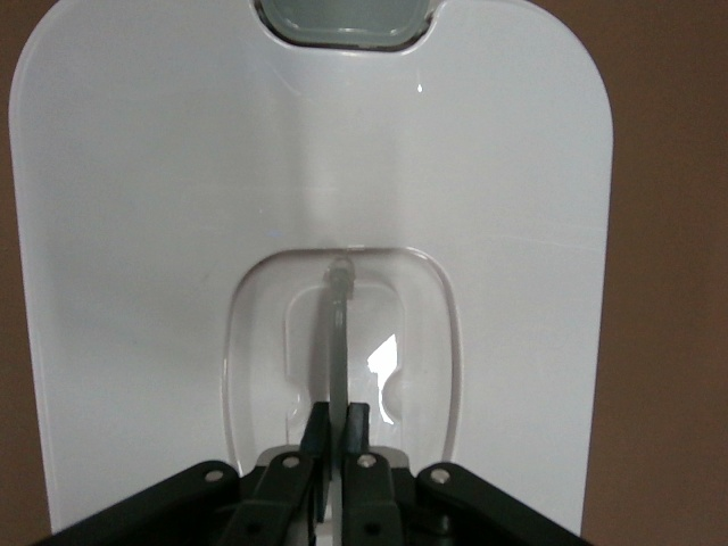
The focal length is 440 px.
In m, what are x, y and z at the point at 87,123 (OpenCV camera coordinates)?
(-0.094, -0.052, 0.147)

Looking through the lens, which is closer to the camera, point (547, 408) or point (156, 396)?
point (156, 396)

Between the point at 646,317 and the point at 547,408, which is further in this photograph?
the point at 646,317

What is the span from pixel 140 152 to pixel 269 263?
5.8cm

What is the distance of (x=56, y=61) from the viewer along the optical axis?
0.14 metres

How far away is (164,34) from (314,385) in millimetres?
137

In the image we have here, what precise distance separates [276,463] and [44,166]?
0.412 ft

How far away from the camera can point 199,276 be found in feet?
0.55

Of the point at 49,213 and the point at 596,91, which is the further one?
the point at 596,91

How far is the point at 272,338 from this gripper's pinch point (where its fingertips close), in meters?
0.05

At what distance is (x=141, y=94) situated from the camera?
0.15m

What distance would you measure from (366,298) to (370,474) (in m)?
0.08

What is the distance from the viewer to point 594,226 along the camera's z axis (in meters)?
0.19

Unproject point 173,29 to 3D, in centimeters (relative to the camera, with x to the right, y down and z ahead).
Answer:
(-6.5, -8.3, 14.5)

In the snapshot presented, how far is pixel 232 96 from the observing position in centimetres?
15.3

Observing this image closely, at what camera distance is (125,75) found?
14.5cm

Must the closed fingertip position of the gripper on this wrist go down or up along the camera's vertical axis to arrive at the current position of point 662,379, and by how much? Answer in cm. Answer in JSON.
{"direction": "down", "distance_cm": 2.6}

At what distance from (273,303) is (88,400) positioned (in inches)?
3.09

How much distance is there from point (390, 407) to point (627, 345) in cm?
27.7

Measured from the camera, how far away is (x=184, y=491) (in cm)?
10.4

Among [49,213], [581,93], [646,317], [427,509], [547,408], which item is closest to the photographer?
[427,509]

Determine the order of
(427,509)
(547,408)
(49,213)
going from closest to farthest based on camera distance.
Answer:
1. (427,509)
2. (49,213)
3. (547,408)

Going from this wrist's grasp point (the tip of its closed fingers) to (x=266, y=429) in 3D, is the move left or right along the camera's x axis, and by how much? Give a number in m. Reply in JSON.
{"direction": "left", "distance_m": 0.031}

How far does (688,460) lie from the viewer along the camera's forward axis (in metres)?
0.40

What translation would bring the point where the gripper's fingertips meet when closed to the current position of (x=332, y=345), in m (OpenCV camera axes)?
(-0.003, -0.037, 0.004)

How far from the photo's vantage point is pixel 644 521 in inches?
15.68

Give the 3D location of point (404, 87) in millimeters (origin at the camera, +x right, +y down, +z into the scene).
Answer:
(14, -70, 162)
